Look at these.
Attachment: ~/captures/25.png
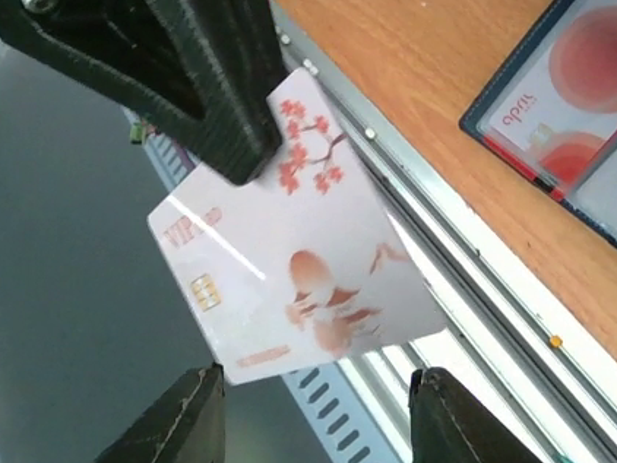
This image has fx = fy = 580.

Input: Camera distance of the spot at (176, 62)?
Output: 13 centimeters
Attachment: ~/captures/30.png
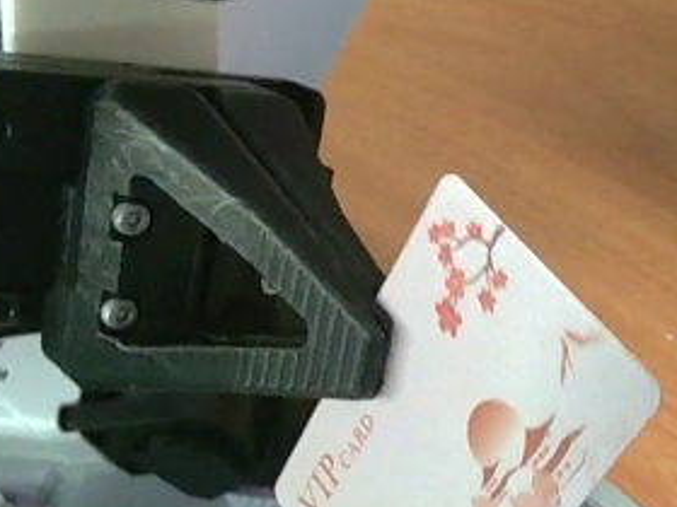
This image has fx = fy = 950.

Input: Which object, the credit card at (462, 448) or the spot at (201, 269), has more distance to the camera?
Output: the spot at (201, 269)
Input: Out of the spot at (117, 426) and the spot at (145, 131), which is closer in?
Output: the spot at (145, 131)
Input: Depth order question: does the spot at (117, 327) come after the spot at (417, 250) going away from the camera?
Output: yes
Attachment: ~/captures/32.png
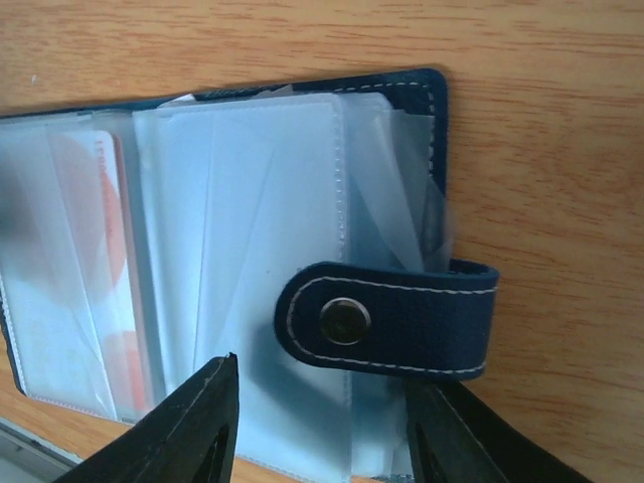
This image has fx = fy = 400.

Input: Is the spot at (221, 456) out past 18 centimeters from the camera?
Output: no
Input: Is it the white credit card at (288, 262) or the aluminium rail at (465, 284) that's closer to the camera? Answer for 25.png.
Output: the white credit card
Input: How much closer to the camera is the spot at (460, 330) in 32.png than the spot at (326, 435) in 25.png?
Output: 29 centimeters
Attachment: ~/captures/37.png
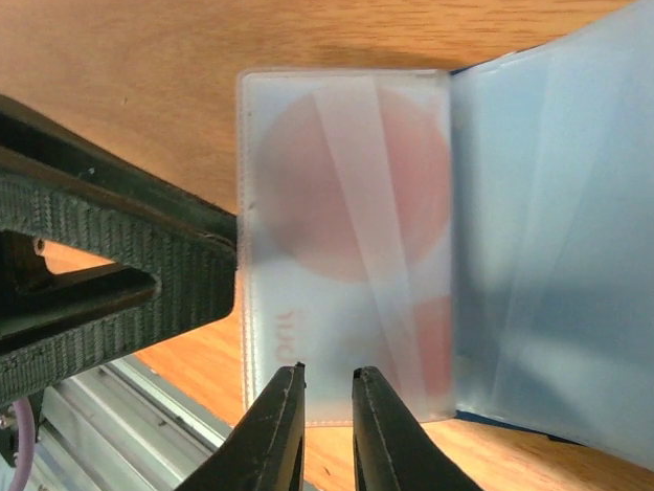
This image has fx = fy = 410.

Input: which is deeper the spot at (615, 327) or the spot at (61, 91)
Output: the spot at (61, 91)
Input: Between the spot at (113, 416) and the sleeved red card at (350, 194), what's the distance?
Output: 20 centimeters
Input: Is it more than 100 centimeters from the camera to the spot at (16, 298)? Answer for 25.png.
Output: no
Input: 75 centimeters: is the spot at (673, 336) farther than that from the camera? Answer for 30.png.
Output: no
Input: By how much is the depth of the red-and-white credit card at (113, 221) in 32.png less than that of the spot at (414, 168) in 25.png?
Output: 23 centimeters
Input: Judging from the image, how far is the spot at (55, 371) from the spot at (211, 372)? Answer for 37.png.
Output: 11 centimeters
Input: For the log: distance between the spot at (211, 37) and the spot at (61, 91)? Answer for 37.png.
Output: 13 centimeters
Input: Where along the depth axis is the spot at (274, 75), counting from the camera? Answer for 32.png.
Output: 10 centimeters
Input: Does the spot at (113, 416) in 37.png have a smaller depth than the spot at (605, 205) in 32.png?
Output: no
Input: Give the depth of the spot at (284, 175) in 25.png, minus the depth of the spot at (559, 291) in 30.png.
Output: -3 centimeters
